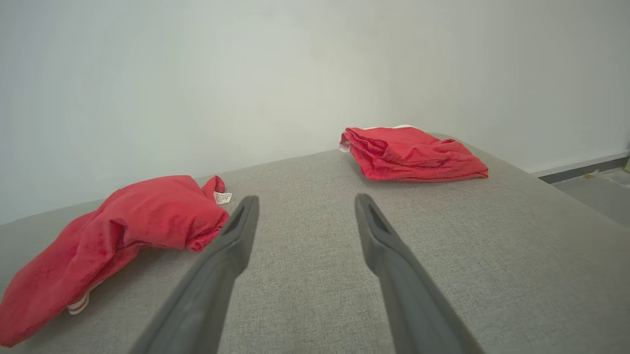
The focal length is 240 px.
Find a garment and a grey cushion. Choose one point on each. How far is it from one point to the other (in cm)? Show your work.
Garment: pixel (399, 154), depth ≈ 29.3 cm
Grey cushion: pixel (521, 253), depth ≈ 21.3 cm
Difference in the image plane ≈ 13.6 cm
Depth difference = 29.3 − 21.3 = 8.0 cm
Total distance = √(difference in the image plane² + depth difference²) = √(13.6² + 8.0²) = 15.8 cm
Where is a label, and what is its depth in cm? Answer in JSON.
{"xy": [222, 197], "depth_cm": 36.6}
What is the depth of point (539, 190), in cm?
28.9
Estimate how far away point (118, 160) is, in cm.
60.4
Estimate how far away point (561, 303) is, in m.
0.172
